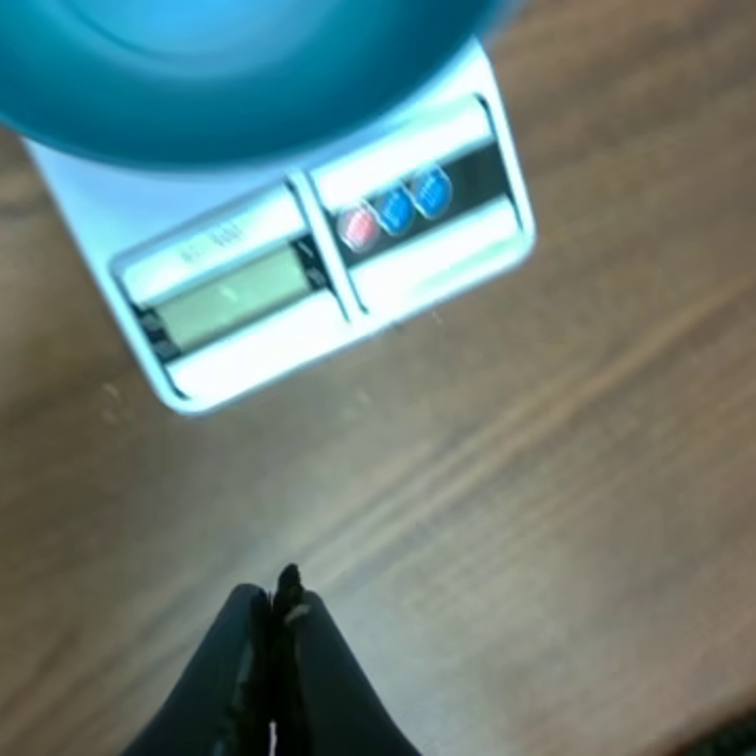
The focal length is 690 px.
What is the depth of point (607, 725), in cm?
32.3
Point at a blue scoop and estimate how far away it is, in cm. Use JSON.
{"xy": [139, 82], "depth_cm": 19.7}
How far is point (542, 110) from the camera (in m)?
0.260
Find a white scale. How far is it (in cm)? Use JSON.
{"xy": [261, 261], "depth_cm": 23.7}
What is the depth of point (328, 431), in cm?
27.4
